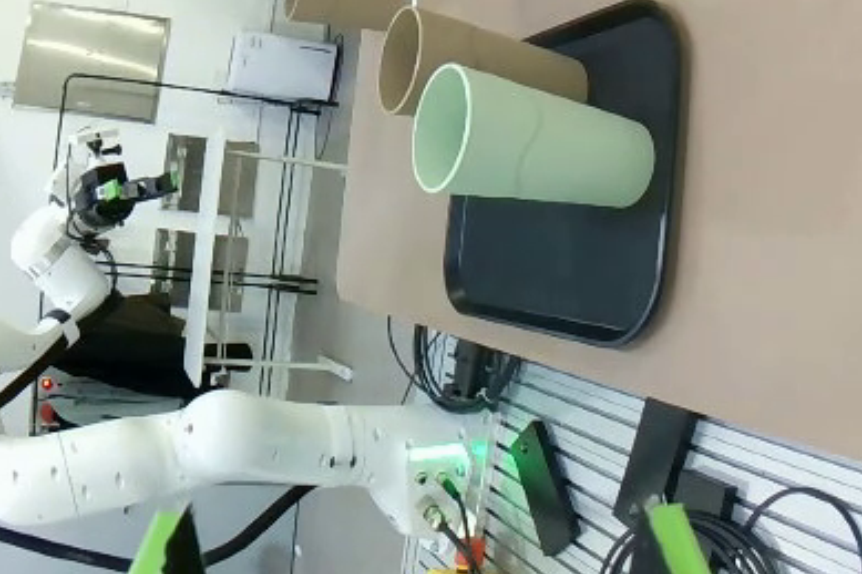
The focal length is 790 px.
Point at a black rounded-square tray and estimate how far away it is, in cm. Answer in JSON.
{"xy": [575, 271], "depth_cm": 62.9}
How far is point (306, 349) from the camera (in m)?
4.38
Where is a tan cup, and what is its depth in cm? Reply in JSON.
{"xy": [422, 43], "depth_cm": 55.6}
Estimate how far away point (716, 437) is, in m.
0.66
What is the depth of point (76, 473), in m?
0.89
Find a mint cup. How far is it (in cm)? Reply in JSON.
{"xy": [499, 138], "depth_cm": 48.4}
